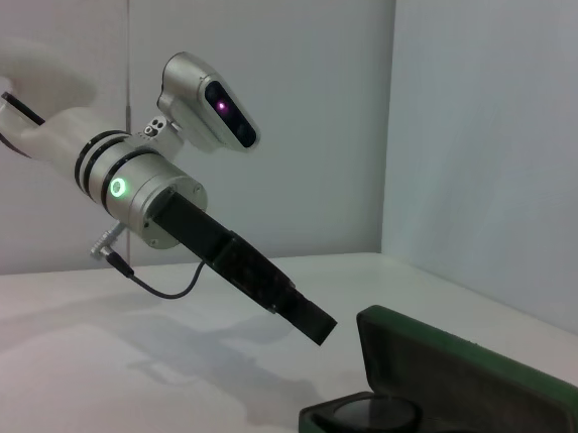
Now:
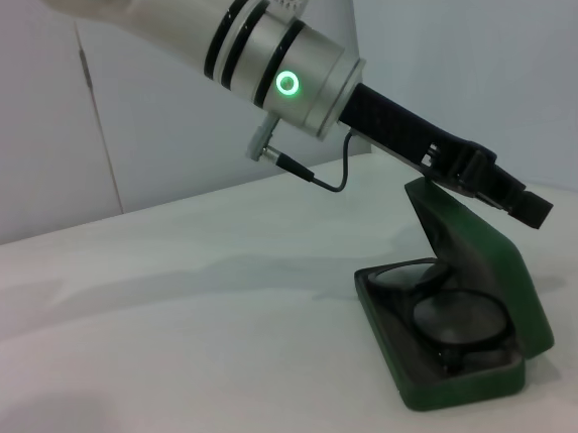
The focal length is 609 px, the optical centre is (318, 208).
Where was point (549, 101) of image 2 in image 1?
[564, 242]
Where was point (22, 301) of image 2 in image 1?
[16, 338]
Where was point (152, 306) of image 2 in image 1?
[146, 369]
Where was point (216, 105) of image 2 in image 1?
[241, 179]
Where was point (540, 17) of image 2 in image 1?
[567, 163]
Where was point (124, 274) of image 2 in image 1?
[122, 329]
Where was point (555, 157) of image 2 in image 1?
[562, 297]
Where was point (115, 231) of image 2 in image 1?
[118, 283]
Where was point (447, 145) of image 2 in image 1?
moved
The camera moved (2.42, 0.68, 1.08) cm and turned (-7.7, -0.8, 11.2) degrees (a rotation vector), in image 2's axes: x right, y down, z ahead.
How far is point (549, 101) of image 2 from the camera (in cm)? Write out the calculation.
In image 1: (564, 242)
Lens distortion: small
Without the rotation = (564, 242) rotated by (7.7, 0.8, -11.2) degrees = (570, 111)
Shift in x = 570 - 549 = 21 px
Pixels from centre = 570 - 318 = 252 px
Depth = (focal length * move right - pixels from centre * move ahead) / shift = (609 * 2.42 - 252 * 1.08) / 21 = (1473.78 - 272.16) / 21 = 1201.62 / 21 = 57.2 cm
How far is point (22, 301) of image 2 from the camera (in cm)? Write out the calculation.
In image 1: (16, 338)
Lens distortion: small
Without the rotation = (16, 338) rotated by (7.7, 0.8, -11.2) degrees = (56, 307)
Shift in x = 56 - 22 = 34 px
Pixels from centre = 56 - 318 = -262 px
Depth = (focal length * move right - pixels from centre * move ahead) / shift = (609 * 2.42 - (-262) * 1.08) / 34 = (1473.78 - (-282.96)) / 34 = 1756.74 / 34 = 51.7 cm
